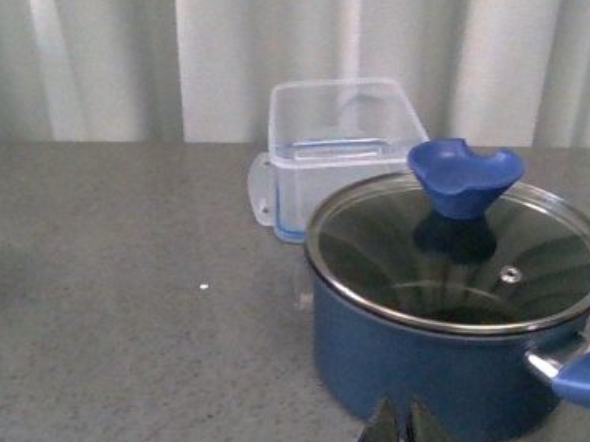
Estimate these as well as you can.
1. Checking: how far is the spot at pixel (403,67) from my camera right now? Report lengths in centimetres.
68.9 centimetres
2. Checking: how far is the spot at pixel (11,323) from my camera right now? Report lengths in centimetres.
44.6 centimetres
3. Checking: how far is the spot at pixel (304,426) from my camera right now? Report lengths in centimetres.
35.4 centimetres
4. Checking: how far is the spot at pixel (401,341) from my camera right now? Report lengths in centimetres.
30.3 centimetres
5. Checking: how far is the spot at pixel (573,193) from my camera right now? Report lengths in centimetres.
61.7 centimetres
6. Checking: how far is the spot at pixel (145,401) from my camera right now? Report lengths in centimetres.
37.6 centimetres
